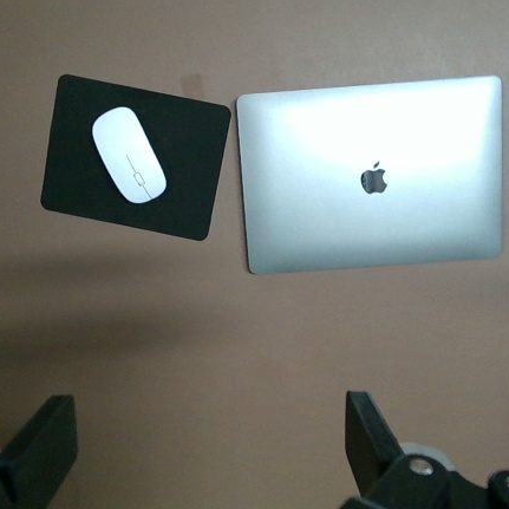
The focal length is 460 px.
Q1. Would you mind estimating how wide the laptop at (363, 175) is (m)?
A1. roughly 0.211 m

